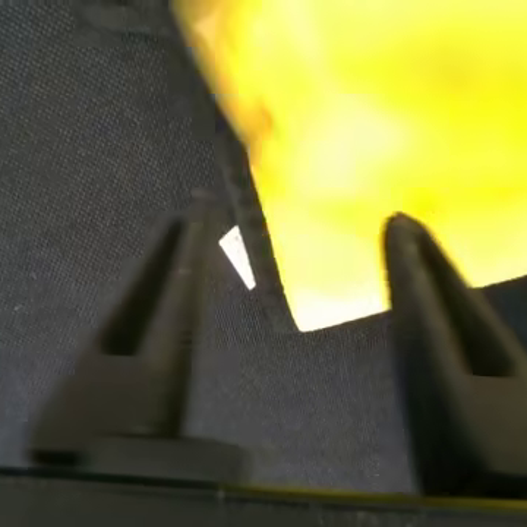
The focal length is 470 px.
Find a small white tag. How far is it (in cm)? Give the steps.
Location: (230, 242)
Edges: (228, 233), (246, 286)
Span in pixels = sqrt((246 - 228)^2 + (286 - 233)^2) = 56 px
Real span ≈ 2.2 cm
Depth = focal length * real span / span in pixels = 470 * 2.2 / 56 = 18.5 cm
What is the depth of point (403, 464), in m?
0.214
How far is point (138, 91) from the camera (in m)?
0.165
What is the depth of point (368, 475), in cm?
21.8
